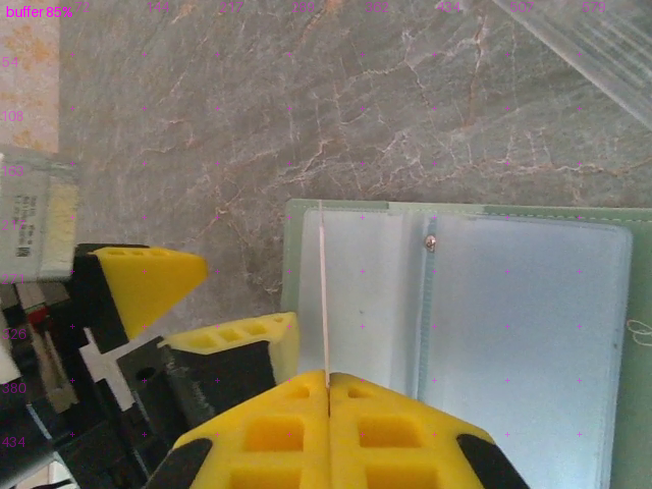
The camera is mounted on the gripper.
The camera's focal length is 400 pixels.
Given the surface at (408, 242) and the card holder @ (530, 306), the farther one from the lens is the surface at (408, 242).
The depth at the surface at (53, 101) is 583 mm.
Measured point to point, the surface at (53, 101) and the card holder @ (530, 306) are 692 mm apart.
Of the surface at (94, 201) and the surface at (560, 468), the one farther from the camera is the surface at (94, 201).
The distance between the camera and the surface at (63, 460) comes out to 127 mm.
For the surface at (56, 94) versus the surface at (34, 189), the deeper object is the surface at (56, 94).
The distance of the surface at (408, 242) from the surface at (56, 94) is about 641 mm.
